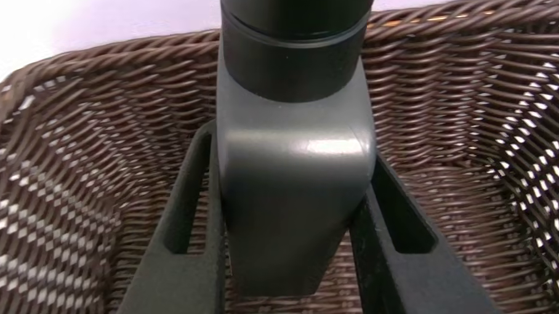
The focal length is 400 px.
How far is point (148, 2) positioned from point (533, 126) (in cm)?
20.3

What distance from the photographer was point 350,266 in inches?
8.70

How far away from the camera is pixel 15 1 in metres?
0.183

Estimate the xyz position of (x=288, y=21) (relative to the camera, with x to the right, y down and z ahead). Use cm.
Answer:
(0.1, -2.3, 6.6)

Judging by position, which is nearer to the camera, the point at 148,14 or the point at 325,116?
the point at 325,116

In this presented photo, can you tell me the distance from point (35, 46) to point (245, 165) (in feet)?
0.625

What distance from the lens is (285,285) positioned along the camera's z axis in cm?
13.9

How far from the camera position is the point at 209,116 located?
0.219 m

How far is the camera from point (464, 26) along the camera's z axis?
183 millimetres

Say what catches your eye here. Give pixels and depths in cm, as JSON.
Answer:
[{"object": "black pump bottle", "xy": [293, 124], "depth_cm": 8.1}]

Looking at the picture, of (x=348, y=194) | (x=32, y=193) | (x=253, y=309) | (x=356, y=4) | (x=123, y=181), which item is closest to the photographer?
(x=356, y=4)

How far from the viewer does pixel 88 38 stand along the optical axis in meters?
0.203

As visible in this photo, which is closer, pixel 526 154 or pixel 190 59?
pixel 190 59

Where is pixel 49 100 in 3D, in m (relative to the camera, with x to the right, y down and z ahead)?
(-0.119, -0.029, 0.194)

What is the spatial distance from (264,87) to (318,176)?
0.070 ft

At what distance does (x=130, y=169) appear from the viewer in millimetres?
243

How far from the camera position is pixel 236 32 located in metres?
0.073

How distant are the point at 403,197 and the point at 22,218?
17.2 centimetres
